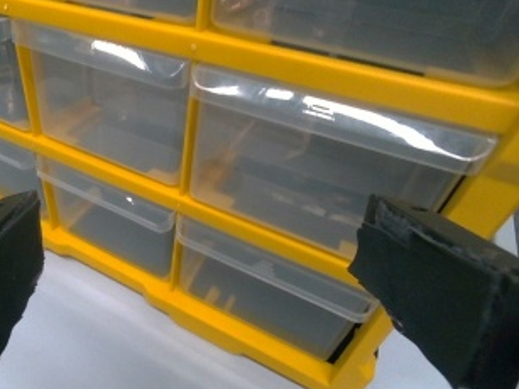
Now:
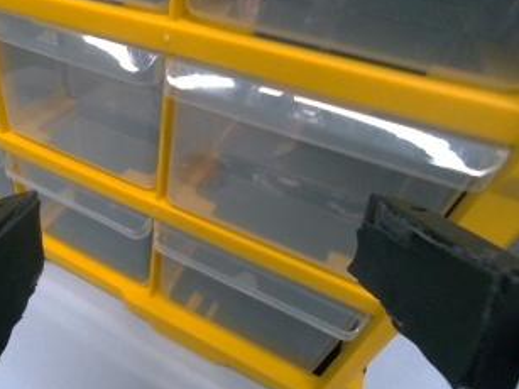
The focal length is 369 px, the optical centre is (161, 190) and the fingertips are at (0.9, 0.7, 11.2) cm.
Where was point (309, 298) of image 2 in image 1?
[323, 284]
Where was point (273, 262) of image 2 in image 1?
[288, 251]
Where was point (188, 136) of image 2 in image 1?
[207, 138]
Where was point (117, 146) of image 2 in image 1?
[142, 146]
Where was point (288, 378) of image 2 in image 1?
[303, 365]
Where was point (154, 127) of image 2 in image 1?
[178, 128]
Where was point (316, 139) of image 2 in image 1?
[328, 133]
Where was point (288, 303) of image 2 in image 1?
[303, 289]
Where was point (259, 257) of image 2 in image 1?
[275, 246]
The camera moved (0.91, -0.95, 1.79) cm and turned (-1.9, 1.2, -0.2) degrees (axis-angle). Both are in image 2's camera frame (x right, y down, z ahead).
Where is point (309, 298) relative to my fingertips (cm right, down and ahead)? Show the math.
In image 1: (323, 284)
Lens distortion: small
Without the rotation = (323, 284) rotated by (1.9, -1.2, 0.2) degrees = (312, 271)
Disparity in y = 271 - 298 = -27 px
Pixels from centre = 271 - 190 = 81 px
Depth = (focal length · move down - pixels from centre · move ahead) / disparity = (369 · (-0.95) - 81 · 1.79) / (-27) = (-350.55 - 144.99) / (-27) = -495.54 / (-27) = 18.4 cm
Right of the camera = (x - centre x) · depth / focal length = (309 - 161) · 18.4 / 369 = 7.4 cm
Down from the camera = (y - centre y) · depth / focal length = (298 - 190) · 18.4 / 369 = 5.4 cm
Offset = (right, down, depth) - fingertips = (7.4, 5.4, 18.4) - (0.9, 0.7, 11.2) = (6.5, 4.7, 7.2) cm
Between the fingers? no
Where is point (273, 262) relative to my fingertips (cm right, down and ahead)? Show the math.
In image 1: (288, 251)
Lens distortion: small
Without the rotation = (288, 251) rotated by (1.9, -1.2, 0.2) degrees = (279, 239)
Disparity in y = 239 - 262 = -23 px
Pixels from centre = 239 - 190 = 49 px
Depth = (focal length · move down - pixels from centre · move ahead) / disparity = (369 · (-0.95) - 49 · 1.79) / (-23) = (-350.55 - 87.71) / (-23) = -438.26 / (-23) = 19.1 cm
Right of the camera = (x - centre x) · depth / focal length = (273 - 161) · 19.1 / 369 = 5.8 cm
Down from the camera = (y - centre y) · depth / focal length = (262 - 190) · 19.1 / 369 = 3.7 cm
Offset = (right, down, depth) - fingertips = (5.8, 3.7, 19.1) - (0.9, 0.7, 11.2) = (4.9, 3.0, 7.9) cm
Between the fingers? no
